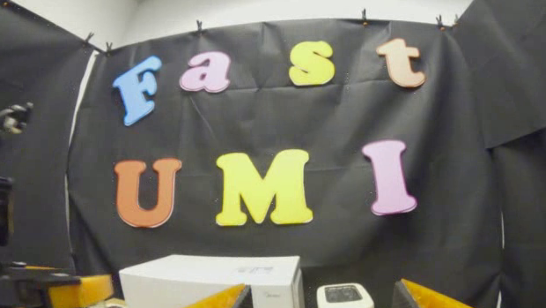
**how about point (338, 98), is it farther than 50 cm from the camera
Yes or no?**
Yes

**how about point (209, 80), is it farther than 200 cm from the camera
Yes or no?**
No

**how about point (462, 194), is it farther than 200 cm from the camera
Yes or no?**
No

**how about point (528, 178), is it farther than 46 cm from the camera
Yes or no?**
Yes

**how about point (144, 94), is it farther than 200 cm from the camera
Yes or no?**
No

**how about point (246, 181), is it farther than 140 cm from the camera
Yes or no?**
No

**What depth does the camera see point (527, 71) at? In cm, please.**
About 59.1 cm

**Estimate, in the real 3D scene, the distance from point (338, 98) to point (527, 71). In cm, please.**
About 73.7 cm

